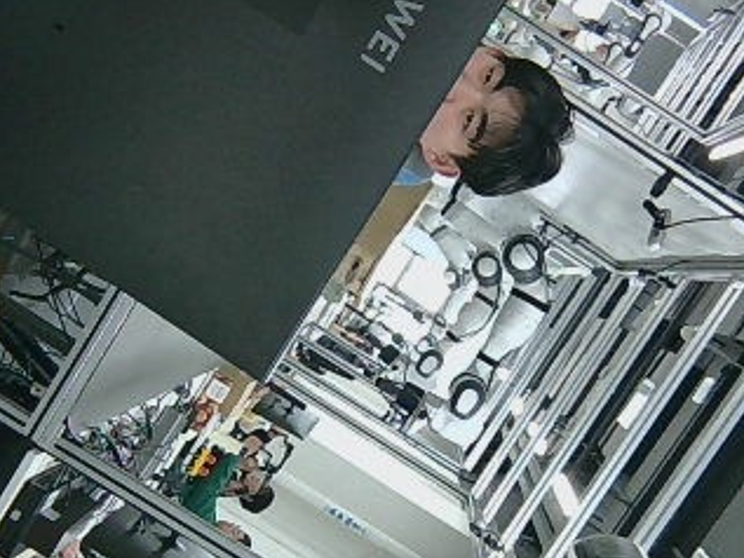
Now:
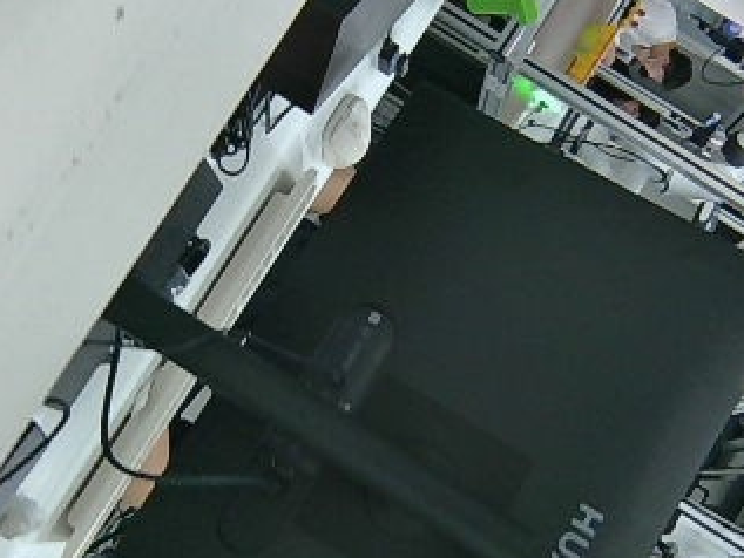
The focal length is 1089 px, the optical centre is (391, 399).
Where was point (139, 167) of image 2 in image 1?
out of view
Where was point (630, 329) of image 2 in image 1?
out of view
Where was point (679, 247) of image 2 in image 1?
out of view
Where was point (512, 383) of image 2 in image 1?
out of view
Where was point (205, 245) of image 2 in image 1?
out of view
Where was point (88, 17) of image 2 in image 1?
out of view
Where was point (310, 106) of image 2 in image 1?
out of view
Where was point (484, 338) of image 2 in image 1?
out of view
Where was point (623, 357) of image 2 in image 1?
out of view
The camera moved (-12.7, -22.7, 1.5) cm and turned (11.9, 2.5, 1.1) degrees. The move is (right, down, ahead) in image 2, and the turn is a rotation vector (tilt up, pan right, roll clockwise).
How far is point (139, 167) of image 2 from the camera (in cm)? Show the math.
Match in image 1: out of view, so can't triangulate
Depth ~ 47.9 cm
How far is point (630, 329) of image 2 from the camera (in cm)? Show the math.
Match in image 1: out of view, so can't triangulate
Depth ~ 74.8 cm
